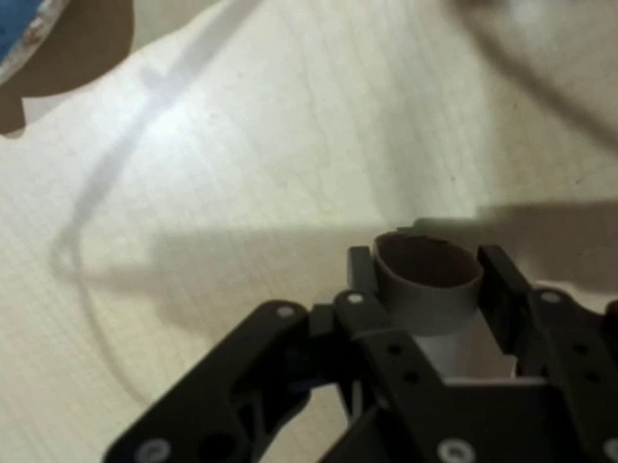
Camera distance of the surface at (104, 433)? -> It's 0.284 m away.
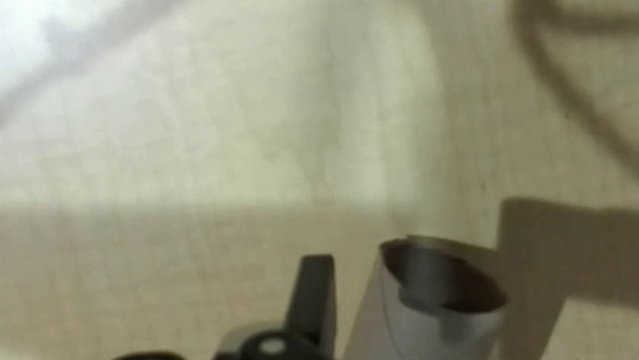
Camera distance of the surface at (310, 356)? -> It's 0.113 m away.
